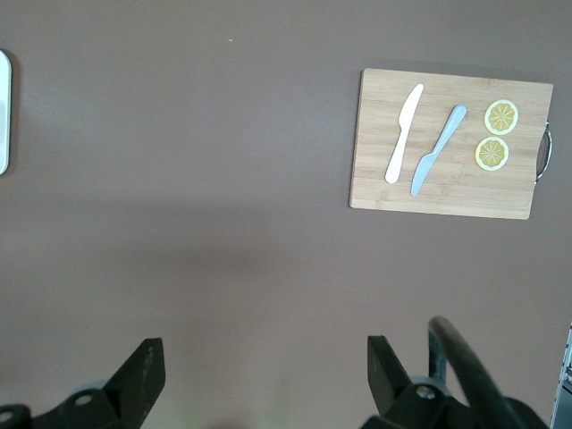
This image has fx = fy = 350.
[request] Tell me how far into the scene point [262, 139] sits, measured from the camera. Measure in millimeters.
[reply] It's 606 millimeters away.
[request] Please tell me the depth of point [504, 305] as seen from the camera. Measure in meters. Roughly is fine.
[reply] Point [504, 305] sits about 0.66 meters away.
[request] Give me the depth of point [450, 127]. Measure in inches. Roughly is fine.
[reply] Depth: 23 inches.
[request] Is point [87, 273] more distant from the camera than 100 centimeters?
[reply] No.
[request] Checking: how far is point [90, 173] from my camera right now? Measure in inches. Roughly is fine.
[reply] Point [90, 173] sits about 24 inches away.
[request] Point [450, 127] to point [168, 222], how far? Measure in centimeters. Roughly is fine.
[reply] It comes to 52 centimeters.
